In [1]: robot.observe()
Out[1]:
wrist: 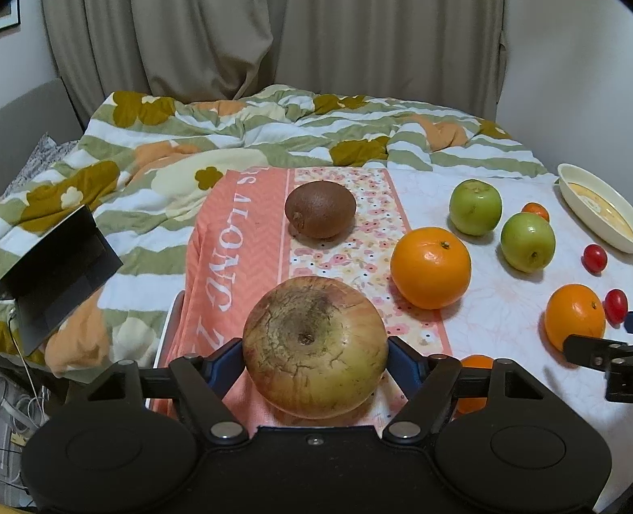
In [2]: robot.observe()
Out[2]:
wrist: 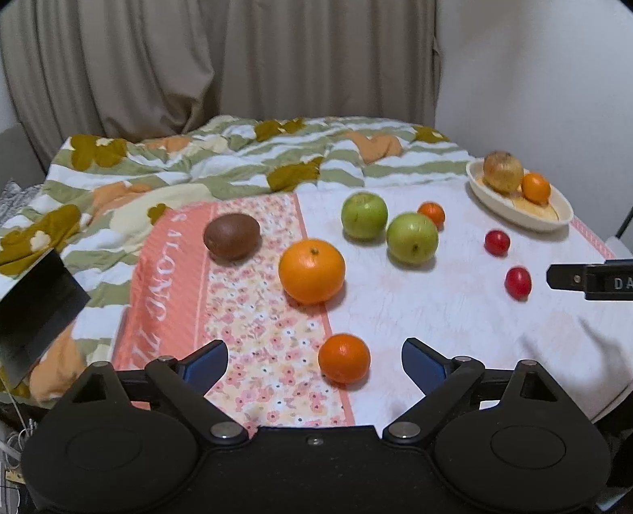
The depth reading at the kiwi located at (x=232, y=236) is 11.6 inches.
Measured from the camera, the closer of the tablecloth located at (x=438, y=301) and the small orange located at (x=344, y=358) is the small orange.
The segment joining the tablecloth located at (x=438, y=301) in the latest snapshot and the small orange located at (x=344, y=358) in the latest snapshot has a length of 4.8 inches.
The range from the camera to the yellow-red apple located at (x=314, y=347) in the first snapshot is 4.7 inches.
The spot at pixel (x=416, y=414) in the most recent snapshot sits 2.6 inches from the camera.
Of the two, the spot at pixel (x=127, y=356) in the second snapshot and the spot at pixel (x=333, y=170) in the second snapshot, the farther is the spot at pixel (x=333, y=170) in the second snapshot.
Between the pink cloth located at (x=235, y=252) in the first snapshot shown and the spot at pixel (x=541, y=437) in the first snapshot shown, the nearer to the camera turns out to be the spot at pixel (x=541, y=437) in the first snapshot shown.
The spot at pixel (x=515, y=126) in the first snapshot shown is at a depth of 42.3 inches.
